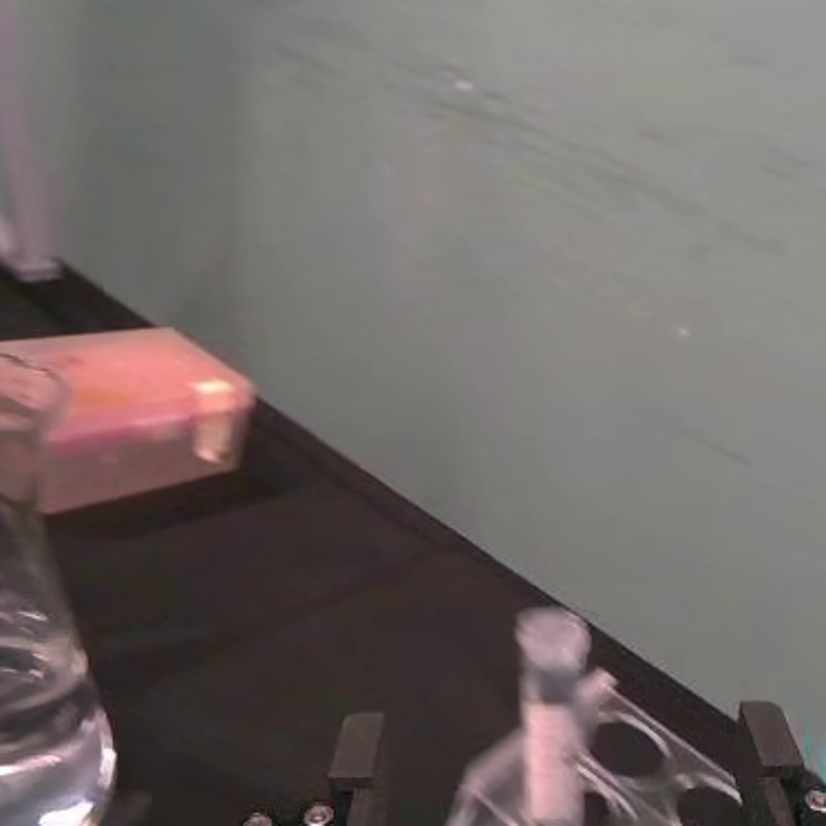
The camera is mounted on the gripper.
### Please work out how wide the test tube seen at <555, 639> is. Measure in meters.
I'd say 0.016 m.

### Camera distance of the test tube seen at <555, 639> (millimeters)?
I'd say 242 mm.

